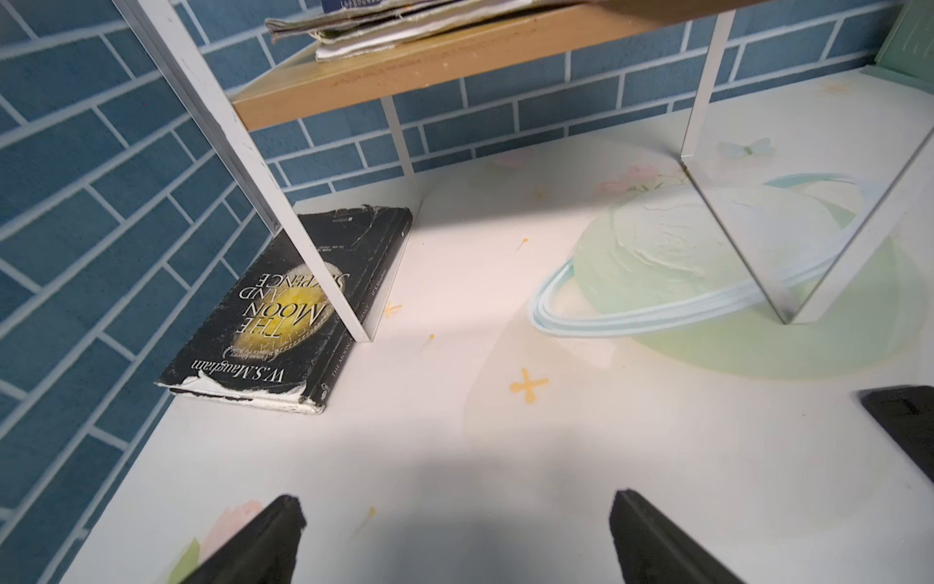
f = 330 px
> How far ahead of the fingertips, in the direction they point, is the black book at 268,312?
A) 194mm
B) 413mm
A) 194mm
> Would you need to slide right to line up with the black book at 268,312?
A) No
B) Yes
A) No
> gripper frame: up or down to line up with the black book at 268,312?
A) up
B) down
B) down
